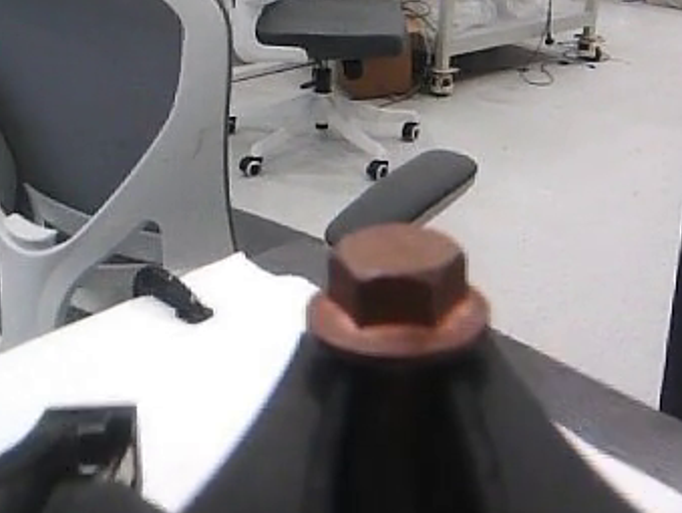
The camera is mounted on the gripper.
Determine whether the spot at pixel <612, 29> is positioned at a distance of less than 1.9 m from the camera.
No
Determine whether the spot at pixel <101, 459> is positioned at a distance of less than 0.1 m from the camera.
No
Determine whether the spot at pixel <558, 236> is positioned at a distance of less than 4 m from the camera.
Yes
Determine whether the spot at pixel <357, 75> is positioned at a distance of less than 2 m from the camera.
No
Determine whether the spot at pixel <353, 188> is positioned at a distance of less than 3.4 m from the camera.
Yes
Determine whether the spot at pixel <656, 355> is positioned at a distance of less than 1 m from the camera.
No
